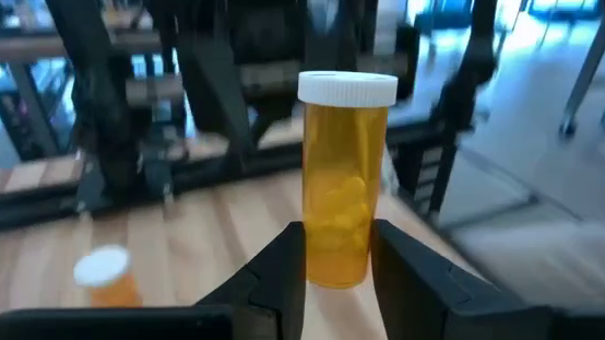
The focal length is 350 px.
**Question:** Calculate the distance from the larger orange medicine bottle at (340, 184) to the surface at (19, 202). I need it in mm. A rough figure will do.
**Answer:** 557

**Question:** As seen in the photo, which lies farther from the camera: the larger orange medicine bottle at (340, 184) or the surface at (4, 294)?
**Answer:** surface at (4, 294)

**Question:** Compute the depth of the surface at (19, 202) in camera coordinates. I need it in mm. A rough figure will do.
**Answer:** 482

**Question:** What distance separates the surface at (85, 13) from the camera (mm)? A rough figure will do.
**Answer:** 396

